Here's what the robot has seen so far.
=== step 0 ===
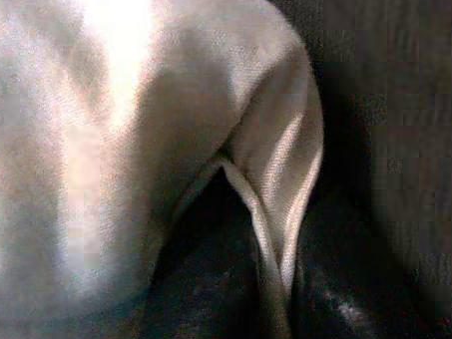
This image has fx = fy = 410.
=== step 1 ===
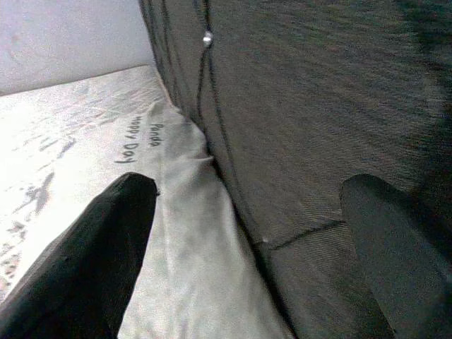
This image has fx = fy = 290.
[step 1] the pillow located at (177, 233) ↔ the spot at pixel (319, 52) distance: 0.253 m
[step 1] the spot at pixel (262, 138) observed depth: 0.221 m
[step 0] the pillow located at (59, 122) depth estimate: 0.064 m
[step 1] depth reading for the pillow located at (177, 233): 0.324 m
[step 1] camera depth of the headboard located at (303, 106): 0.152 m
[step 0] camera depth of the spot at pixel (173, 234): 0.069 m
